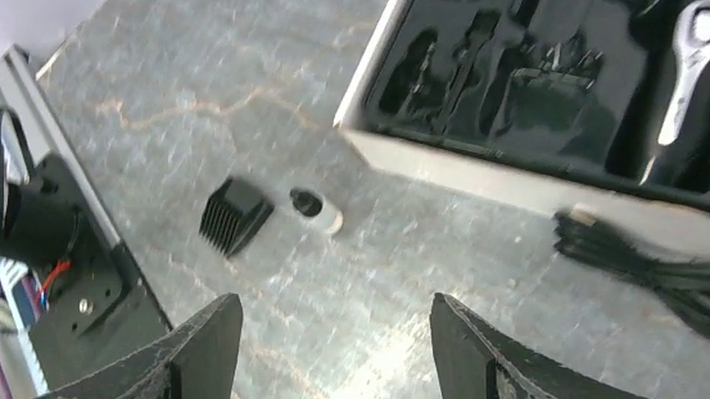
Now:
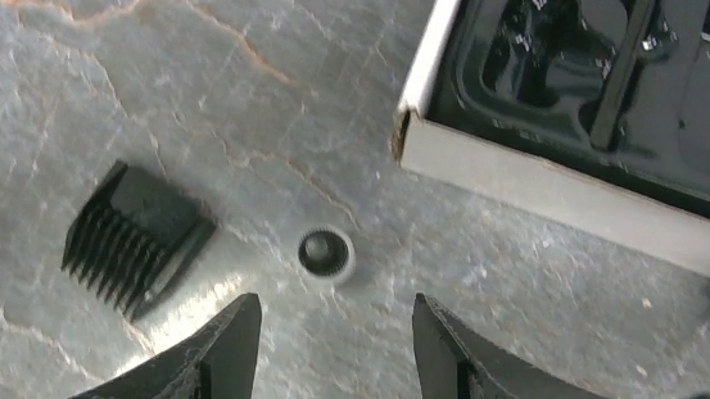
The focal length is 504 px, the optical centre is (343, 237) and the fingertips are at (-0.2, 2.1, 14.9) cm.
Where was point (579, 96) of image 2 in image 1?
[428, 109]
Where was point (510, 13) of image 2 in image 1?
[408, 73]
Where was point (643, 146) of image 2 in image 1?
[462, 130]
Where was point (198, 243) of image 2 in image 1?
[262, 216]
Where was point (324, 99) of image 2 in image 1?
[335, 136]
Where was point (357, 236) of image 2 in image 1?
[346, 208]
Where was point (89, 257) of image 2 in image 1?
[210, 226]
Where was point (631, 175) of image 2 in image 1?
[452, 143]
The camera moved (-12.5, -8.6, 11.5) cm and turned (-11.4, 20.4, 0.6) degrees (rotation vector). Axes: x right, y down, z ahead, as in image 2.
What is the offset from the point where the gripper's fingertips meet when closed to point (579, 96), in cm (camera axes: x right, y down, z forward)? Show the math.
Same point in image 1: (428, 109)
Lens distortion: small
Corrected for the turn = (428, 109) rotated by (11.4, -20.4, -0.6) degrees = (244, -7)
Shift in x = 244 − 579 = -335 px
Pixels from centre = 244 − 343 = -99 px
Depth = (focal length × move right − pixels from centre × move ahead) ÷ shift = (504 × (-12.5) − (-99) × 11.5) ÷ (-335) = (-6300 − (-1138.5)) ÷ (-335) = -5161.5 ÷ (-335) = 15.4 cm
Right of the camera = (x − centre x) × depth ÷ focal length = (579 − 343) × 15.4 ÷ 504 = 7.2 cm
Down from the camera = (y − centre y) × depth ÷ focal length = (96 − 237) × 15.4 ÷ 504 = -4.3 cm
From the fingertips = (right, down, depth) − fingertips = (7.2, -4.3, 15.4) − (-0.2, 2.1, 14.9) = (7.4, -6.4, 0.5) cm
Would closing now pinch that exact spot? no
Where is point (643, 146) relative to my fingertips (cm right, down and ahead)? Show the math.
Same point in image 1: (462, 130)
Lens distortion: small
Corrected for the turn = (462, 130) rotated by (11.4, -20.4, -0.6) degrees = (280, 21)
Shift in x = 280 − 643 = -363 px
Pixels from centre = 280 − 343 = -63 px
Depth = (focal length × move right − pixels from centre × move ahead) ÷ shift = (504 × (-12.5) − (-63) × 11.5) ÷ (-363) = (-6300 − (-724.5)) ÷ (-363) = -5575.5 ÷ (-363) = 15.4 cm
Right of the camera = (x − centre x) × depth ÷ focal length = (643 − 343) × 15.4 ÷ 504 = 9.2 cm
Down from the camera = (y − centre y) × depth ÷ focal length = (146 − 237) × 15.4 ÷ 504 = -2.8 cm
From the fingertips = (right, down, depth) − fingertips = (9.2, -2.8, 15.4) − (-0.2, 2.1, 14.9) = (9.4, -4.9, 0.5) cm
Would closing now pinch that exact spot? no
